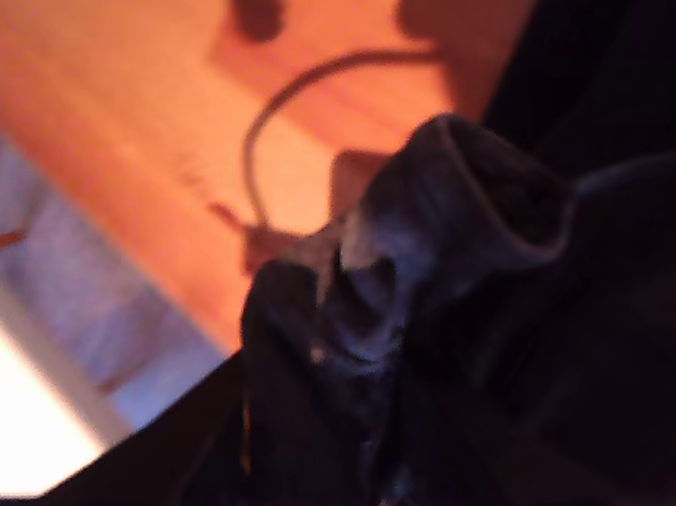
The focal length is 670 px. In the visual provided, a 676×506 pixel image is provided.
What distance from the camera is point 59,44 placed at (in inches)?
10.40

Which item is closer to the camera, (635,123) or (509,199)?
(509,199)

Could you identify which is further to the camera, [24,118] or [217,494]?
[24,118]

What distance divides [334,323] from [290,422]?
0.017 metres

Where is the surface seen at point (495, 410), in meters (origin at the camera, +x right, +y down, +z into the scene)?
(0.023, 0.023, 0.102)

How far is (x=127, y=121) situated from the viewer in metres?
0.251

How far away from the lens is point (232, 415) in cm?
10.2

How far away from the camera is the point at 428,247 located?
0.088 metres

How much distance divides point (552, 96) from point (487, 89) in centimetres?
1.7

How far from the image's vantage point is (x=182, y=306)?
9.94 inches

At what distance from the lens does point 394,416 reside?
108 mm

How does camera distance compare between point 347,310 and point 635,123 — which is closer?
point 347,310

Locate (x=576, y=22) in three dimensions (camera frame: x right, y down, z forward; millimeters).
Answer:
(58, -56, 164)

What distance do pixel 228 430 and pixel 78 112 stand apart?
204 mm

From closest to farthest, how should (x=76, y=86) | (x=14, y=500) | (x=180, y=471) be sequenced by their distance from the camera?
(x=14, y=500) < (x=180, y=471) < (x=76, y=86)

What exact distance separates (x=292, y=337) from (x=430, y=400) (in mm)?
24

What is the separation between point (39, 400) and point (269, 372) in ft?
0.780

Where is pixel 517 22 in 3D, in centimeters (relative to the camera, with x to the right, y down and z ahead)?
(4.6, -5.9, 17.2)

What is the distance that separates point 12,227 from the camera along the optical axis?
1.625 m

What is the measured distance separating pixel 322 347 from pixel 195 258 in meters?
0.159

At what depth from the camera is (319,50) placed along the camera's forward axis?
0.665 feet

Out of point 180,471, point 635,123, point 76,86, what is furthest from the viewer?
point 76,86

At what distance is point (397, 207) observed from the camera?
0.090 metres
